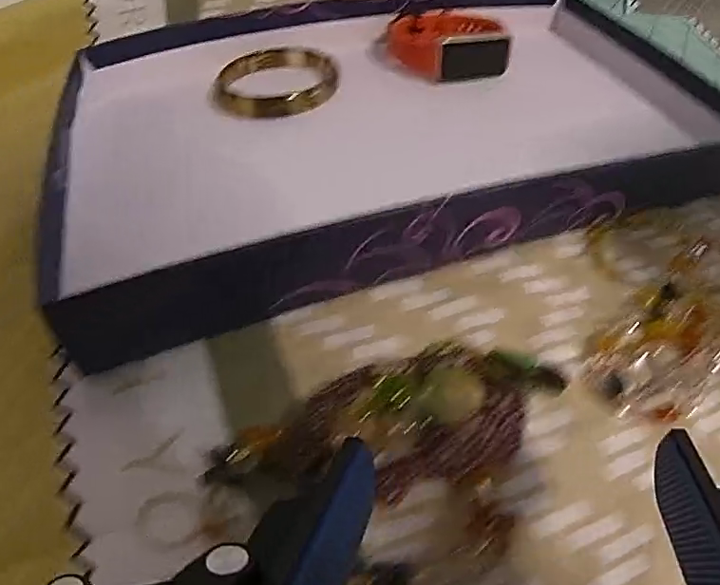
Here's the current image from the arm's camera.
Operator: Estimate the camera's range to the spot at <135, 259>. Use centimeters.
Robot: Somewhere near 20.0 cm.
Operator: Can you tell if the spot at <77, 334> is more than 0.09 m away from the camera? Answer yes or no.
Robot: Yes.
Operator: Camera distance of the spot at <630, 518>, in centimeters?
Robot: Depth: 13.4 cm.
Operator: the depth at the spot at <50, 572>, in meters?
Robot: 0.127 m from the camera.
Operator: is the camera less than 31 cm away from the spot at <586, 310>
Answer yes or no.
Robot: Yes.
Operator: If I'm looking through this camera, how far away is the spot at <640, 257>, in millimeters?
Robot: 201 mm, roughly.
